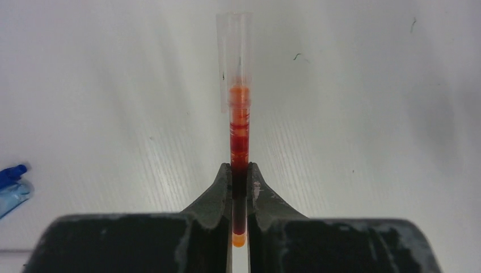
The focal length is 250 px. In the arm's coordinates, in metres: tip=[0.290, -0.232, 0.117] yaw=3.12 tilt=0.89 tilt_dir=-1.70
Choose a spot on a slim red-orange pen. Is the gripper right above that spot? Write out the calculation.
Slim red-orange pen: pixel (240, 131)
Going straight down, the gripper lands at: (230, 155)
Error right in the picture ≈ -0.002 m
Error up in the picture ≈ 0.022 m
Picture right, in the arm's axes = (cos(yaw), sin(yaw)) = (cos(3.12), sin(3.12)) = (-1.000, 0.022)
Picture up, in the arm's axes = (-sin(yaw), cos(yaw)) = (-0.022, -1.000)
Move = error right × picture right + error up × picture up = -0.002 × (-1.000, 0.022) + 0.022 × (-0.022, -1.000) = (0.002, -0.022) m
New position = tip + move = (0.290, -0.232) + (0.002, -0.022) = (0.292, -0.254) m
Length of the move = √(0.002² + (-0.022)²) = 0.022 m
Lined up (within 0.02 m)? 0.022 ≥ 0.02, so no
